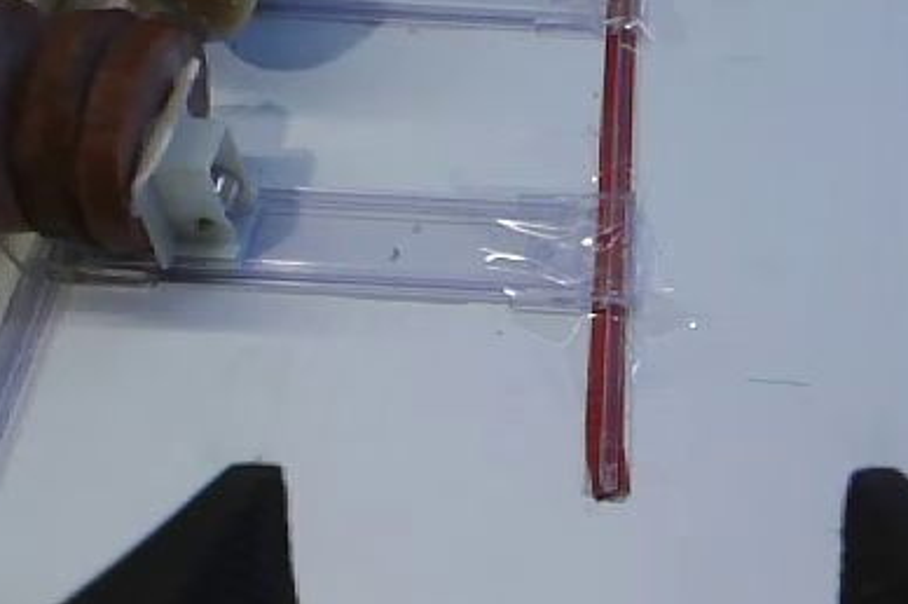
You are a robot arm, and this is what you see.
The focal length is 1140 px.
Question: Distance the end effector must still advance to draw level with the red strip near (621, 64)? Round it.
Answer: 29cm

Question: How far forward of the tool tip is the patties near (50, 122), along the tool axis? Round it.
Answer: 19cm

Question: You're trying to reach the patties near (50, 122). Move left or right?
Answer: left

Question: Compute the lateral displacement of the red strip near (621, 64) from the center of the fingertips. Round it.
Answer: 2cm to the right

